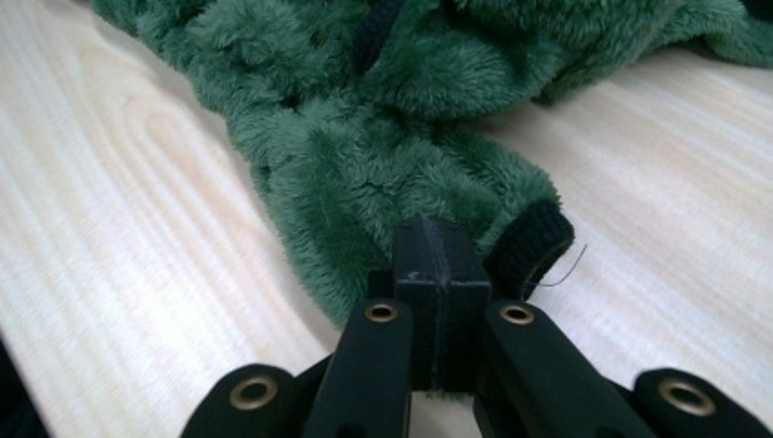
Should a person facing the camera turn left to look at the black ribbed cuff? Yes
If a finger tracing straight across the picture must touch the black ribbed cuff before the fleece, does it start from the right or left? Right
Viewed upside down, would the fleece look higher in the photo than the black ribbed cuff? No
